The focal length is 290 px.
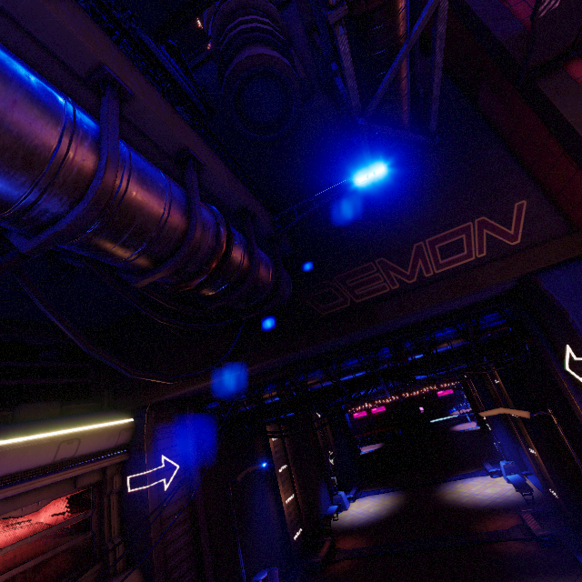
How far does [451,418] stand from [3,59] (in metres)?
54.0

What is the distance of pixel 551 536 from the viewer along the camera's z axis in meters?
11.9

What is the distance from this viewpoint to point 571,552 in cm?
1084

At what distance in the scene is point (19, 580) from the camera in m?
7.32

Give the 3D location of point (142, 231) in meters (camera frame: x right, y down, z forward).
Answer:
(-2.11, -0.85, 4.13)

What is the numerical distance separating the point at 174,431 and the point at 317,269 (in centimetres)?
870

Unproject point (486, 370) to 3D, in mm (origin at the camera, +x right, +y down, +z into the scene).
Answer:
(6997, 2841, 10391)

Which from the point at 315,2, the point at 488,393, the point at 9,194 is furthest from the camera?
the point at 488,393

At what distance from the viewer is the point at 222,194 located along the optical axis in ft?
20.2

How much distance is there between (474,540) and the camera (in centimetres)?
1351

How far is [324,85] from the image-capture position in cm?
1097

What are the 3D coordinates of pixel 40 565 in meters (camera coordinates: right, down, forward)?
(-6.69, 7.32, 7.77)

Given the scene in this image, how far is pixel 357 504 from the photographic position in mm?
21703

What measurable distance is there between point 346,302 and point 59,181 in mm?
6706

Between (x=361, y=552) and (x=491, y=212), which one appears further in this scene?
(x=361, y=552)

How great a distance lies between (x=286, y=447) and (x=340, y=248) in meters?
15.3

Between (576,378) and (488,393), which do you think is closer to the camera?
(576,378)

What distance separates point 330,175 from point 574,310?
24.5ft

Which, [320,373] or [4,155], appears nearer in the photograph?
[4,155]

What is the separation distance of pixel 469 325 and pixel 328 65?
9.04 meters

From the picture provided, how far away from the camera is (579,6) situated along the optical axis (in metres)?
4.84

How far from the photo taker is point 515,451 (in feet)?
63.8

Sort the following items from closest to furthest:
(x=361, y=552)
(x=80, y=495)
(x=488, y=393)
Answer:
(x=80, y=495) < (x=361, y=552) < (x=488, y=393)
